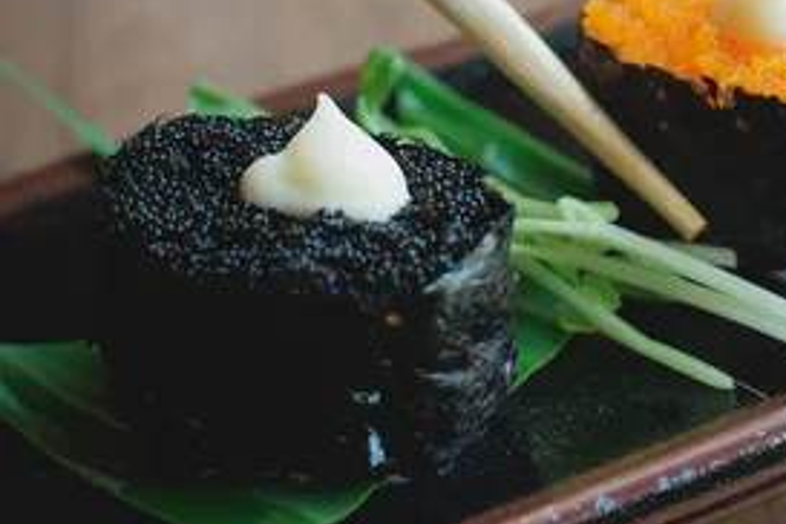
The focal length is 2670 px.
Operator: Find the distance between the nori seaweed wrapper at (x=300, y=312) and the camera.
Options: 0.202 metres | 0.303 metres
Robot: 0.303 metres
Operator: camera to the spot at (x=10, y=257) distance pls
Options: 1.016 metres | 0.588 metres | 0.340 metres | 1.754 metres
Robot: 0.340 metres
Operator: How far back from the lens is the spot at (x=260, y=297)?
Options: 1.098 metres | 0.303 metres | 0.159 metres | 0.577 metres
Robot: 0.303 metres
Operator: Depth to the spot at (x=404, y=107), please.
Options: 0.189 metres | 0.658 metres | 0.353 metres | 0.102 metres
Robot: 0.353 metres
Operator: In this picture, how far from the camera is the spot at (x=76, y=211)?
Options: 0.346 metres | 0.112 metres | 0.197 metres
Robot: 0.346 metres
